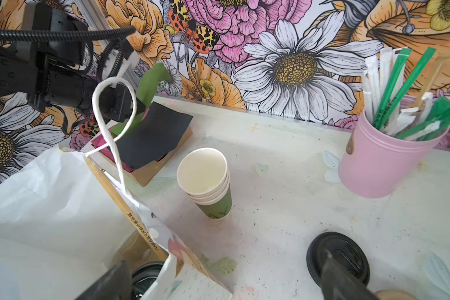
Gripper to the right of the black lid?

no

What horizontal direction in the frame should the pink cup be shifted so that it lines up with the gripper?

left

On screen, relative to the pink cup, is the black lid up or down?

down

